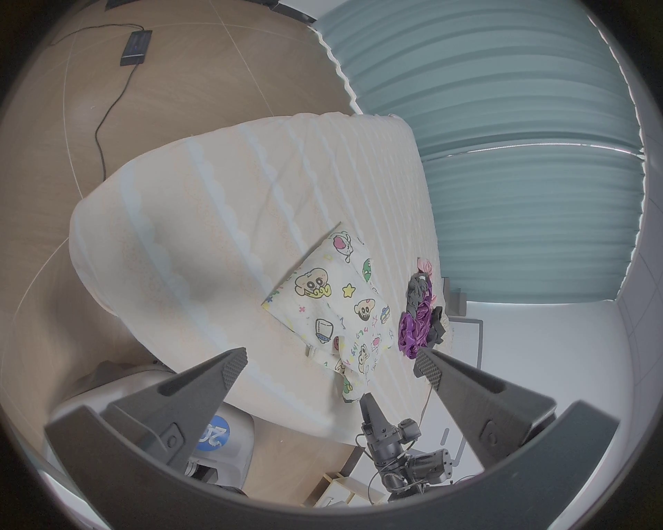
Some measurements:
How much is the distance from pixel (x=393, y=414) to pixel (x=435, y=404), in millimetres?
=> 1078 millimetres
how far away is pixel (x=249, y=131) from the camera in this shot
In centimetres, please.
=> 18.5 centimetres
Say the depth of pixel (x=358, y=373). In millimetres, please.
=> 262 millimetres
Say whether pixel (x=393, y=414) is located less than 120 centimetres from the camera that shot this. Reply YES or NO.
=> YES
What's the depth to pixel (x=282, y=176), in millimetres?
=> 220 millimetres
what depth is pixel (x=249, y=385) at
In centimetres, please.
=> 17.1 centimetres
